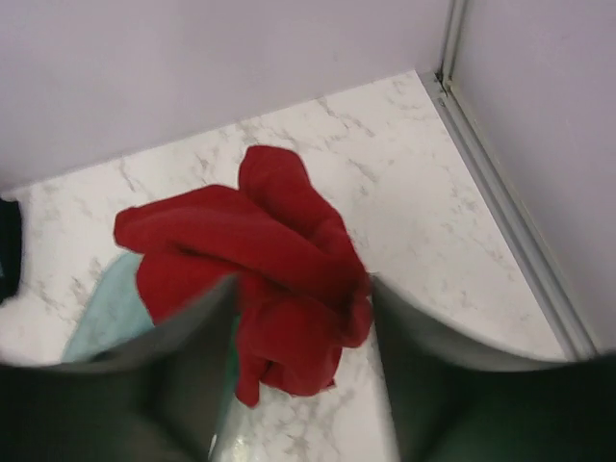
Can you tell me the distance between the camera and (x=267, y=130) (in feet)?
2.40

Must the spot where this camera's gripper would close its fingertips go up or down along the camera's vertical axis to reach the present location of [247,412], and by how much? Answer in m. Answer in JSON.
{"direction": "down", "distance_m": 0.229}

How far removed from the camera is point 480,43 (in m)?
0.61

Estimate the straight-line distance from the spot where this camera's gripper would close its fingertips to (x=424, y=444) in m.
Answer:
0.08

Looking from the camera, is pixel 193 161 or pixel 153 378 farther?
pixel 193 161

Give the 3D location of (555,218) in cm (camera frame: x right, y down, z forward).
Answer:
(36.5, -2.0, 54.5)

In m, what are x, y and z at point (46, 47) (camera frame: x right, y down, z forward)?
(-0.389, -0.276, 0.557)

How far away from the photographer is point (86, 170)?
2.525 ft

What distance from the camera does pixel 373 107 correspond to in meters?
0.71

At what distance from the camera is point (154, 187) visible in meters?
0.72

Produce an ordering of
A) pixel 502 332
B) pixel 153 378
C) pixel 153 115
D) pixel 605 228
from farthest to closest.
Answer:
pixel 153 115 > pixel 502 332 > pixel 605 228 > pixel 153 378

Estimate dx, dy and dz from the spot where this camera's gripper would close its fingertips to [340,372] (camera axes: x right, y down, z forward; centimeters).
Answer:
(4.9, 17.3, 37.0)

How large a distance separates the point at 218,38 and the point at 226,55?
1.25 inches

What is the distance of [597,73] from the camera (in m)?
0.41

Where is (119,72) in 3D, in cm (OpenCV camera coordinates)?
(-30.8, -26.3, 61.5)

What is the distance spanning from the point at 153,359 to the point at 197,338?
0.072 ft

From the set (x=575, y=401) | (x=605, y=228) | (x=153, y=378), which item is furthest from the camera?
(x=605, y=228)

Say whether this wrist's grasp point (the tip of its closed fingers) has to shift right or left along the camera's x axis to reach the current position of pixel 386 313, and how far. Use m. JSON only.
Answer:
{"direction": "right", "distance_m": 0.026}

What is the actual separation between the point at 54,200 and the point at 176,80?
0.36m

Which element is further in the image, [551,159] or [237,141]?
[237,141]

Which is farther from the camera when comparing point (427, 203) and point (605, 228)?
point (427, 203)

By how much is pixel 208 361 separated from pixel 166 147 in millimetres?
733

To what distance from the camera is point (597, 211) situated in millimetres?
461

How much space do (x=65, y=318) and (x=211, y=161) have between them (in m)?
0.37

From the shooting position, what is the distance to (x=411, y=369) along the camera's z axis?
3.43 inches

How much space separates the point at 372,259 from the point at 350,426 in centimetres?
23.7

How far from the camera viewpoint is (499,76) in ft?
1.93
